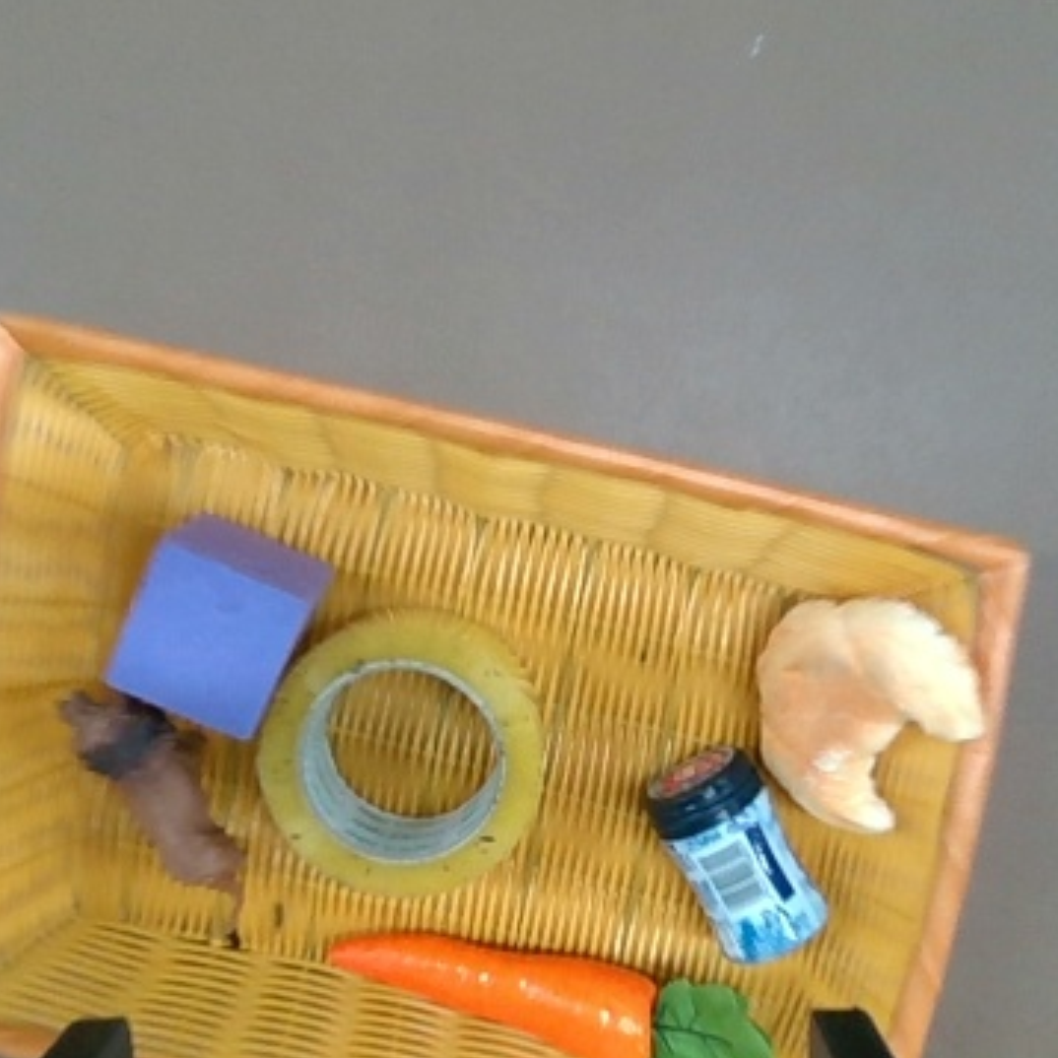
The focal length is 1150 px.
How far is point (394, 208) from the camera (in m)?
0.454
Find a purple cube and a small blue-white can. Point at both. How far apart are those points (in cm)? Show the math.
Purple cube: pixel (226, 595), depth ≈ 41.0 cm
Small blue-white can: pixel (710, 808), depth ≈ 44.2 cm
Offset across the image ≈ 19.6 cm
Depth offset = 44.2 - 41.0 = 3.2 cm
Straight-line distance = sqrt(offset across the image^2 + depth offset^2) = sqrt(19.6^2 + 3.2^2) = 19.9 cm
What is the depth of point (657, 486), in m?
0.396
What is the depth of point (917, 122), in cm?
44.7
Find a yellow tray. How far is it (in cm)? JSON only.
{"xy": [639, 577], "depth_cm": 46.9}
